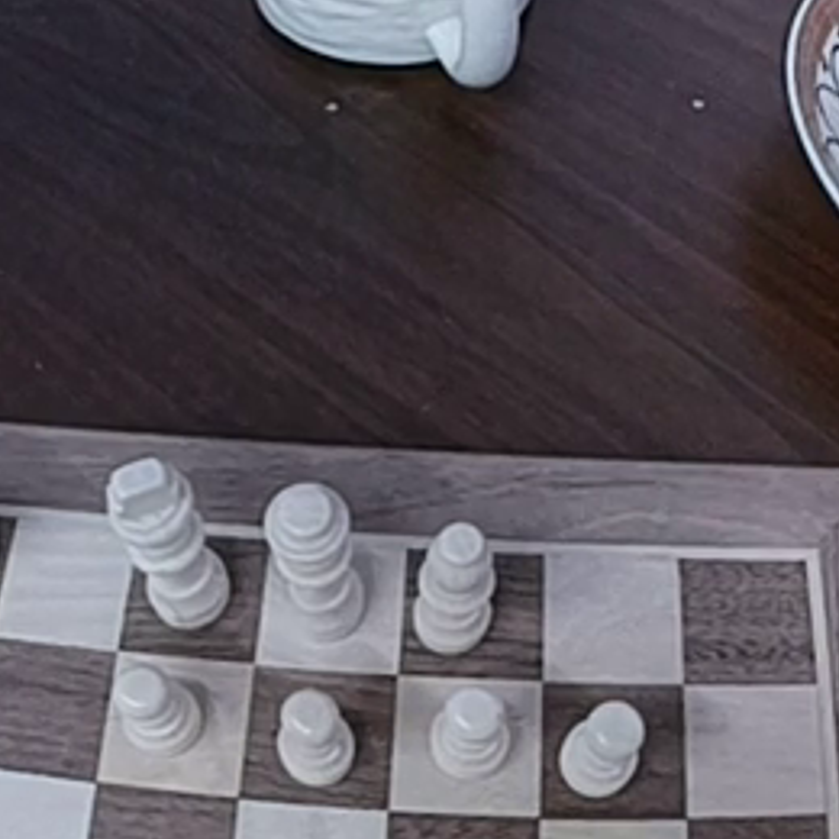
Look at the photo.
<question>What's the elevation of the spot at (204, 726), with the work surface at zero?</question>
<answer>~25mm</answer>
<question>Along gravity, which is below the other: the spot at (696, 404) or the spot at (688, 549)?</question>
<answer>the spot at (696, 404)</answer>
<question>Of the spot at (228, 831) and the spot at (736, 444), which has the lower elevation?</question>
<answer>the spot at (736, 444)</answer>
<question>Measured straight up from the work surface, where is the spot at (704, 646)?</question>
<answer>~25mm</answer>
